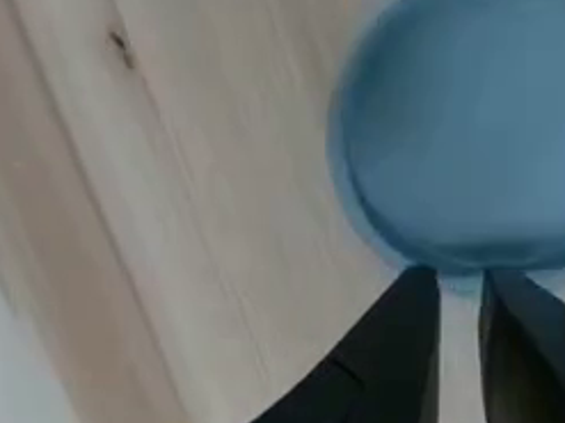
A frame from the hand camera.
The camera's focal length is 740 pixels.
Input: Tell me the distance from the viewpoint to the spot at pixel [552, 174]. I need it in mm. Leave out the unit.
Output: 113
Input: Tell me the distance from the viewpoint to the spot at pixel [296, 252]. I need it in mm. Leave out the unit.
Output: 181
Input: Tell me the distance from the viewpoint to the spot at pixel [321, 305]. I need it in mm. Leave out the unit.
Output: 186
